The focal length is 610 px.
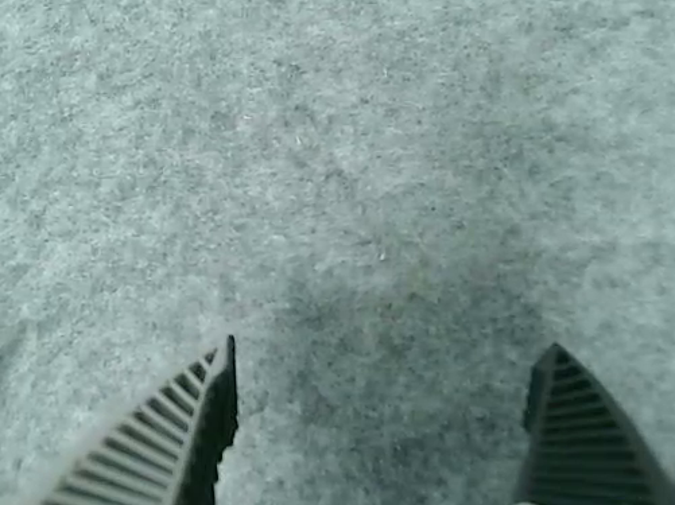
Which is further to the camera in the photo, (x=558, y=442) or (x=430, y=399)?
(x=430, y=399)

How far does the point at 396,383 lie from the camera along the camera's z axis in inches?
5.67

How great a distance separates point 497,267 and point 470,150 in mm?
30

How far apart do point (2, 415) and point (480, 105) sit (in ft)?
0.47

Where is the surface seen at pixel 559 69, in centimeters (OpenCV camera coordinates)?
(5.5, -4.5, 15.6)

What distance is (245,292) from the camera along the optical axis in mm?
150

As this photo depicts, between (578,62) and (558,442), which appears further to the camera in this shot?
(578,62)

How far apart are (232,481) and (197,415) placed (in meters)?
0.05

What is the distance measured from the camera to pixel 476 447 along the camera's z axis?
14.1 cm

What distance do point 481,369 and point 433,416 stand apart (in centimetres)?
1.6

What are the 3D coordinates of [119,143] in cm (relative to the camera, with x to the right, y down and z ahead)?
(-6.2, -3.1, 17.0)

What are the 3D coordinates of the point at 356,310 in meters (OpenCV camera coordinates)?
(0.004, 0.014, 0.148)

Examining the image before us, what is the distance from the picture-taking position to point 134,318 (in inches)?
6.06

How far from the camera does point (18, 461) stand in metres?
0.15

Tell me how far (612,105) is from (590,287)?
45 millimetres

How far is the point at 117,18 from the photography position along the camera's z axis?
18.5cm

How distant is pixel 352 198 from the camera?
0.15m

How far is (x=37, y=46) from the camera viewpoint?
18.4 cm

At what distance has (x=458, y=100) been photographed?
0.516 ft

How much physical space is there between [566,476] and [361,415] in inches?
2.37
